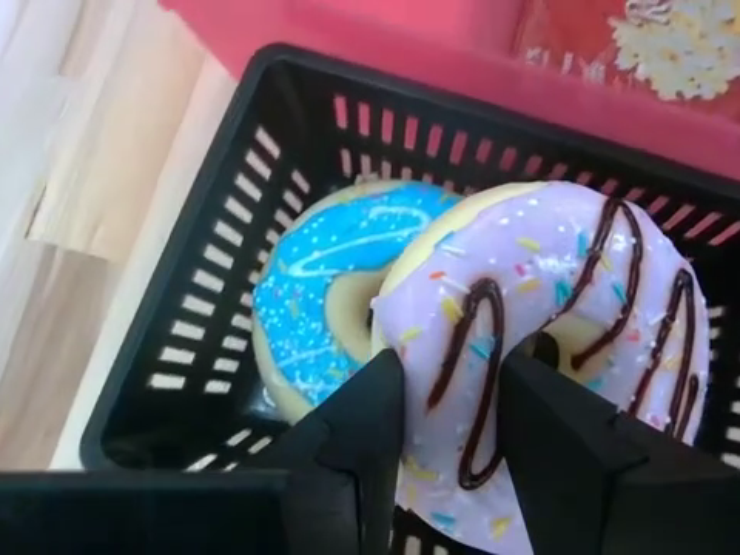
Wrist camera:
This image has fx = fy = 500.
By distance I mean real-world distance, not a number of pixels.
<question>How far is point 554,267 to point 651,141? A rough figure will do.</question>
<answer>2 inches</answer>
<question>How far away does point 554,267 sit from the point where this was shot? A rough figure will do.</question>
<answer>4 inches</answer>
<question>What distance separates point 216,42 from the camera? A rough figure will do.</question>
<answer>6 inches</answer>
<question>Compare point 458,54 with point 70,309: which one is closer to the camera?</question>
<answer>point 458,54</answer>
